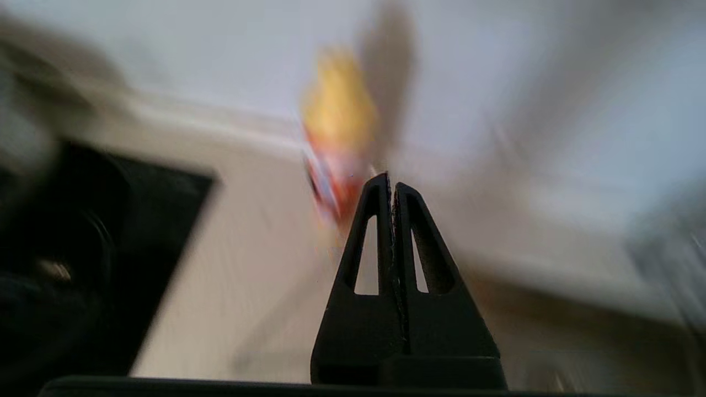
For the spot at (650,279) and the spot at (235,44), which is farther from the camera?

the spot at (650,279)

Tell me the distance from the viewpoint to the spot at (209,274). Report lengths in mm.

389 millimetres

Depth ordering question: the spot at (552,93) in front of the spot at (54,26) relative to the camera?

yes

Along the viewing direction, how far away is the spot at (591,140), in mm?

360 millimetres

